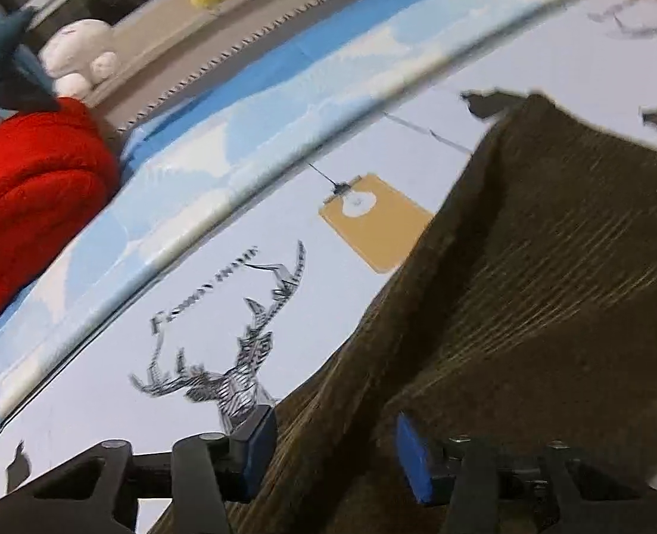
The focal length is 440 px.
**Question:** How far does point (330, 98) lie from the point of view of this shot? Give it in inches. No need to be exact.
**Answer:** 21 inches.

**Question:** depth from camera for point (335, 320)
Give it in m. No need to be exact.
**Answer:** 0.30 meters.

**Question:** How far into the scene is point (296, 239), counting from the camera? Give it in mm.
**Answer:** 380 millimeters.

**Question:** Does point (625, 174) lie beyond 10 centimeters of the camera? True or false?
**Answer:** True.

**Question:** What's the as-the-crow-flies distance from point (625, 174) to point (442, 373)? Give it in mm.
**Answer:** 186 millimeters.

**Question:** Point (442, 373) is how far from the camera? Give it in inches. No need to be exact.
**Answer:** 8 inches.

